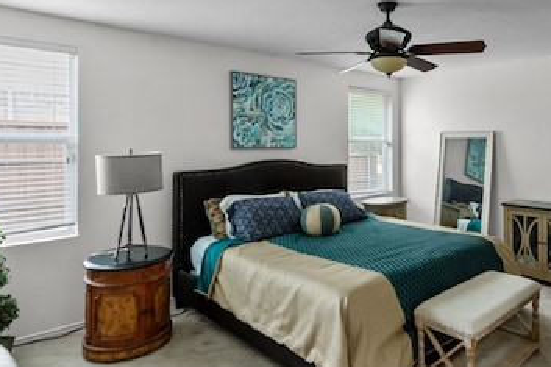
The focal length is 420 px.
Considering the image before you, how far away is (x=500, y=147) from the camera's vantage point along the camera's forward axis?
4.53m

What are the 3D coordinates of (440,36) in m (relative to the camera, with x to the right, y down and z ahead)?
(1.49, -1.33, 3.43)

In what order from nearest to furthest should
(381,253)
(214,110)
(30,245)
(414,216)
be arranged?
(381,253), (30,245), (214,110), (414,216)

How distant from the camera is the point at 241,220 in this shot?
363 centimetres

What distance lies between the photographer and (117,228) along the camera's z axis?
12.8 feet

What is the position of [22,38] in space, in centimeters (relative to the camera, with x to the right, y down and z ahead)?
(-181, -110, 341)

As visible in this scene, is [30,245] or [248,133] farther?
[248,133]

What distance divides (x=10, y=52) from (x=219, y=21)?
1500 millimetres

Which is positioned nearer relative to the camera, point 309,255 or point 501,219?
point 309,255

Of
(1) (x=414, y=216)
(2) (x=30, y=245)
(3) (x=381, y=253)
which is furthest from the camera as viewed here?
(1) (x=414, y=216)

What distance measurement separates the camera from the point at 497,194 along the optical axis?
182 inches

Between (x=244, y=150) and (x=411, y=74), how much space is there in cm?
248

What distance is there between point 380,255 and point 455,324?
2.42 ft

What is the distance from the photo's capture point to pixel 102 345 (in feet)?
10.5

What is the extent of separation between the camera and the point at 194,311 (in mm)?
3965

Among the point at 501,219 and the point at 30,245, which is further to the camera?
the point at 501,219

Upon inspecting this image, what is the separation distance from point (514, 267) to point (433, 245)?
0.85 m

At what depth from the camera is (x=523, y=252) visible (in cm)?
405

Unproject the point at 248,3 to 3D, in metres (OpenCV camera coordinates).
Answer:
(-0.17, -1.27, 2.91)

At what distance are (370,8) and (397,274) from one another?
185cm

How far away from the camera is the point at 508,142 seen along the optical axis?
4.44m

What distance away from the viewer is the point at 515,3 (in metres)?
2.54

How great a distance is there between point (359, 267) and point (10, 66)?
9.60 feet
